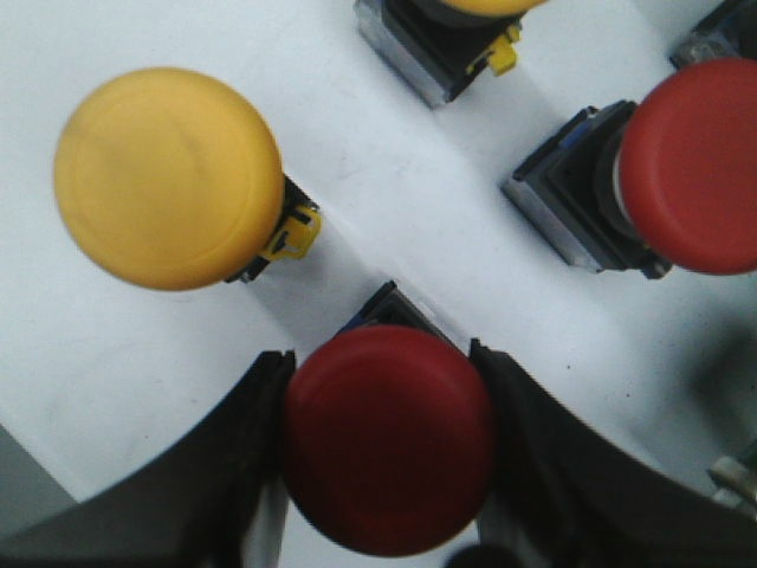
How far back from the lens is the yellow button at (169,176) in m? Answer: Estimated at 0.097 metres.
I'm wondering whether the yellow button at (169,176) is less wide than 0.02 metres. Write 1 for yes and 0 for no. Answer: 0
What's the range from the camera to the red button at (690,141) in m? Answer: Roughly 0.101 metres from the viewpoint.
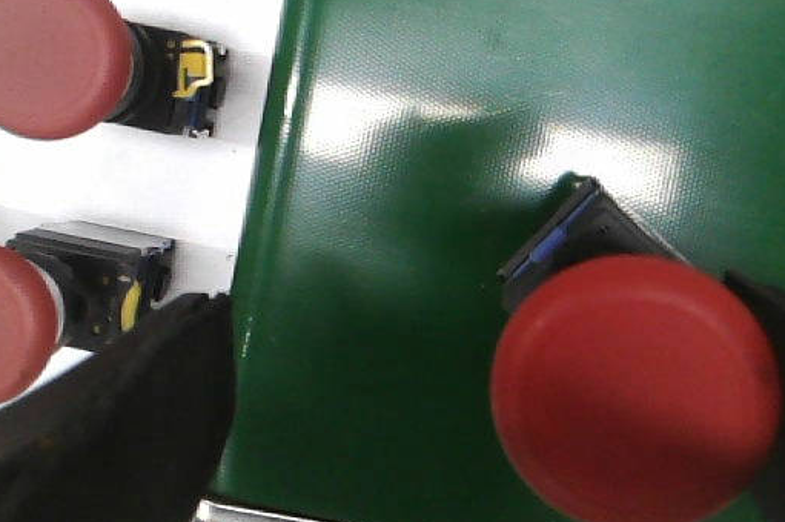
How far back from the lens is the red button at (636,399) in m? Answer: Estimated at 0.101 metres.
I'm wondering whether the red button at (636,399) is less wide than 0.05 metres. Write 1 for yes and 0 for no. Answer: 1
